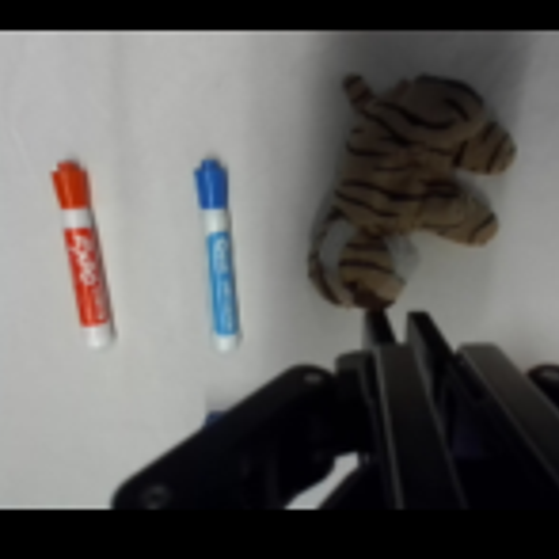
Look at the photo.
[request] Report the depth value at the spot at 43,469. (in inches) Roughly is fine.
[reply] About 14 in from the camera.
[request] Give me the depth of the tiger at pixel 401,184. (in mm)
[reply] Close to 235 mm.
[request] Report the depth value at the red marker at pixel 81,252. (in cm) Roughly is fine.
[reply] I'd estimate 31 cm.
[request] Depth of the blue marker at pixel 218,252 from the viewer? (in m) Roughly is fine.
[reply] I'd estimate 0.29 m.
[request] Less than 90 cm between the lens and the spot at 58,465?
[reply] Yes
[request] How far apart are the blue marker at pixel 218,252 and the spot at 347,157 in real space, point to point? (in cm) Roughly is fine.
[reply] I'd say 10 cm.
